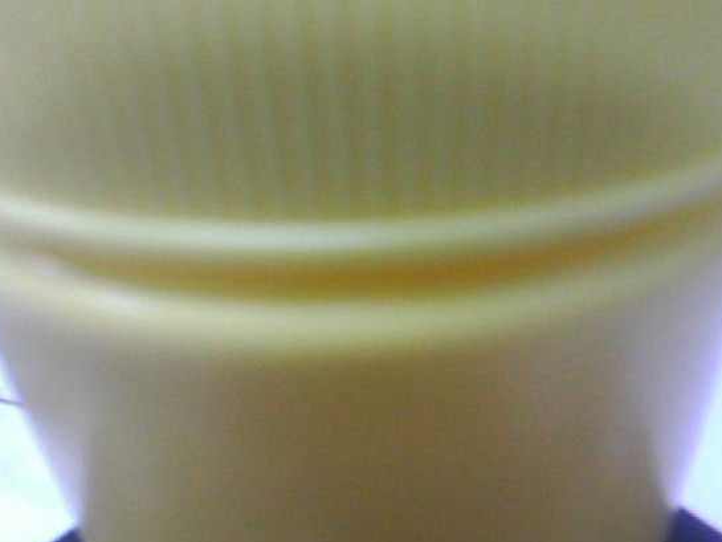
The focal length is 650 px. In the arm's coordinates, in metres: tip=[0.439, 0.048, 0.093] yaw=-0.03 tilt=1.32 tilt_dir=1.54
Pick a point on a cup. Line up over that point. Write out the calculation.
Cup: pixel (358, 290)
Where the gripper would land: (384, 481)
Offset right in the picture ≈ -0.005 m
Offset up in the picture ≈ 0.047 m
Picture right, in the arm's axes = (cos(yaw), sin(yaw)) = (cos(-0.03), sin(-0.03)) = (1.000, -0.030)
Picture up, in the arm's axes = (-sin(yaw), cos(yaw)) = (0.030, 1.000)
Move = offset right · picture right + offset up · picture up = -0.005 · (1.000, -0.030) + 0.047 · (0.030, 1.000) = (-0.004, 0.047) m
New position = tip + move = (0.439, 0.048) + (-0.004, 0.047) = (0.435, 0.095) m
Length of the move = √((-0.004)² + 0.047²) = 0.047 m
Lined up before moving (within 0.02 m)? 0.047 ≥ 0.02, so no
